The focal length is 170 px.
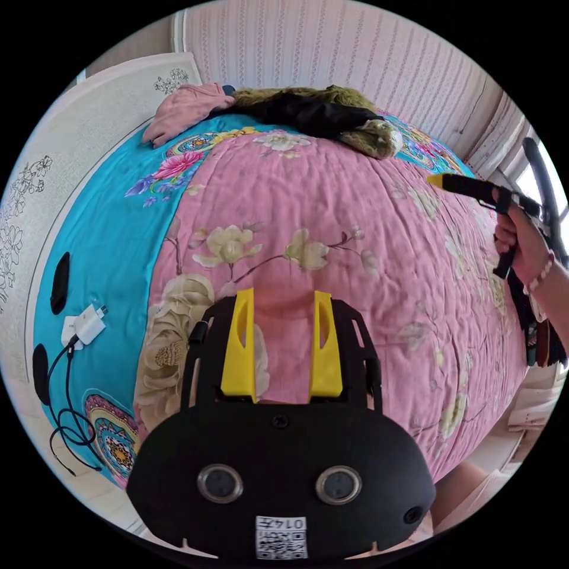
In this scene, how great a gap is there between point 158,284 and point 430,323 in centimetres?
32.7

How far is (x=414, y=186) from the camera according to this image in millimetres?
263

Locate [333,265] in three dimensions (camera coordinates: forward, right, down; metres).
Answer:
(0.178, 0.052, -0.027)

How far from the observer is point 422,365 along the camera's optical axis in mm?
139

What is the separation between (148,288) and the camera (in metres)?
0.156

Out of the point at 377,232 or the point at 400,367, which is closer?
the point at 400,367

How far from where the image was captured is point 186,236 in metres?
0.180

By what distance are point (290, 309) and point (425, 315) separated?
16.7cm

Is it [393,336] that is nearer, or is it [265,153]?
[393,336]

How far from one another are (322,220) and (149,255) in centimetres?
22.9

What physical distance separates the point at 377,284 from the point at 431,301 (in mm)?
87

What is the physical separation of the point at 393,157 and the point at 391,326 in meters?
0.473

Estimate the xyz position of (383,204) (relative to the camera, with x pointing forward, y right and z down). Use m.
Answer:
(0.222, 0.157, -0.138)

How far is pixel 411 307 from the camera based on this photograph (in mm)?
164

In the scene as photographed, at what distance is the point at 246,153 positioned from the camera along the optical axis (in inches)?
9.78

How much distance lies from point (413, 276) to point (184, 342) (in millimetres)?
277

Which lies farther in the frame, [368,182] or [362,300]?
[368,182]

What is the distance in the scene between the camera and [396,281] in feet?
0.577

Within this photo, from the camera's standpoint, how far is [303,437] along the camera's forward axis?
41mm

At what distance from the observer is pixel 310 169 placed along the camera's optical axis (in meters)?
0.235

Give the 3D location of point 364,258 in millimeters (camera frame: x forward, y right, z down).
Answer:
(184, 93, -39)
